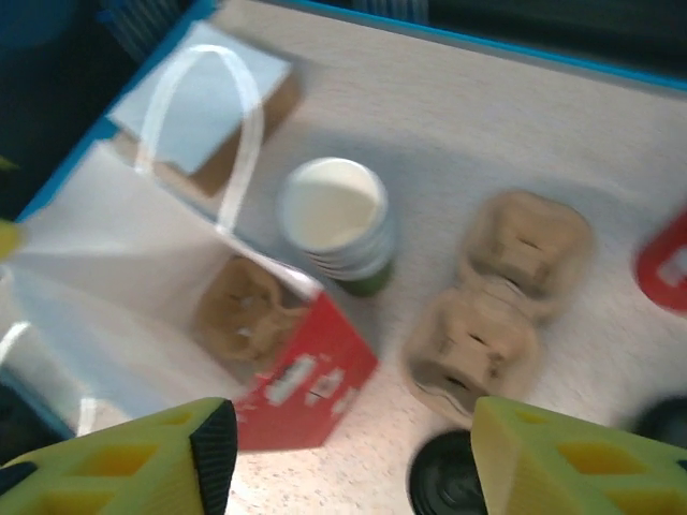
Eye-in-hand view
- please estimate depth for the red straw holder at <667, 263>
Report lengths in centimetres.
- 37.0 centimetres
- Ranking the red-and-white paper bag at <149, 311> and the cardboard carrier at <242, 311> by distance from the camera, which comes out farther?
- the cardboard carrier
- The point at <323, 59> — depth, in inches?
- 25.7 inches
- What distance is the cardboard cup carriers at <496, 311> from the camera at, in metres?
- 0.355 metres
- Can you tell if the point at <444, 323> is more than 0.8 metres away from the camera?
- no
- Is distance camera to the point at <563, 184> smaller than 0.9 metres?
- yes
